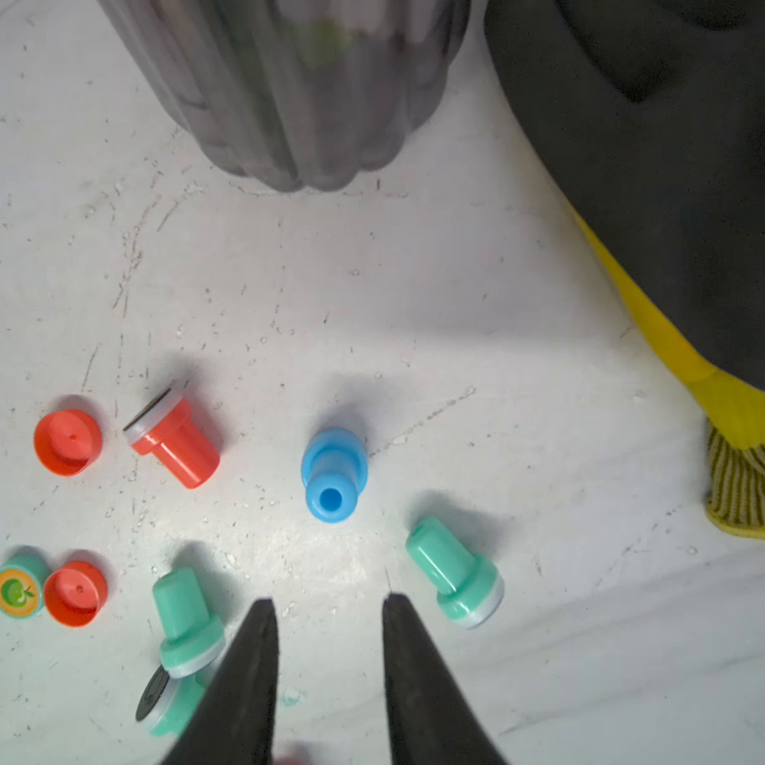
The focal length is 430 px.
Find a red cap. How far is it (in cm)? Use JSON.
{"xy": [66, 434], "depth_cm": 18.8}
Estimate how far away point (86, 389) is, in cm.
18.7
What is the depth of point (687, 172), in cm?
13.8
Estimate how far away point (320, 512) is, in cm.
14.5
